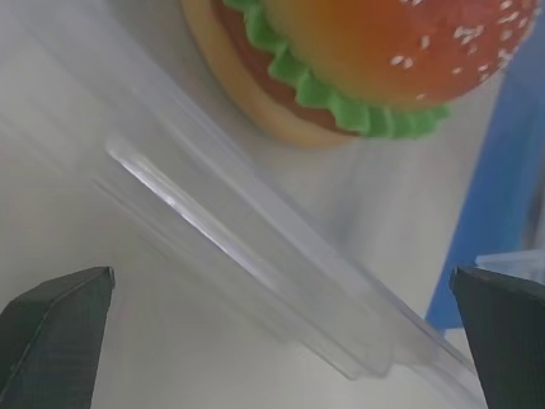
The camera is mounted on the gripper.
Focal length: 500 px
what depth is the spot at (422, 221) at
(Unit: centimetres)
Roughly 20 centimetres
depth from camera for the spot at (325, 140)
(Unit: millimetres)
Roughly 158 millimetres
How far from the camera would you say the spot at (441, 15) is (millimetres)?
Roughly 122 millimetres
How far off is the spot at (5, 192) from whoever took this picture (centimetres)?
Roughly 11 centimetres
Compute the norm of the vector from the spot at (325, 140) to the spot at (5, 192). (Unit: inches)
Roughly 4 inches
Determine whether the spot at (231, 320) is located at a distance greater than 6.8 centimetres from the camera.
Yep
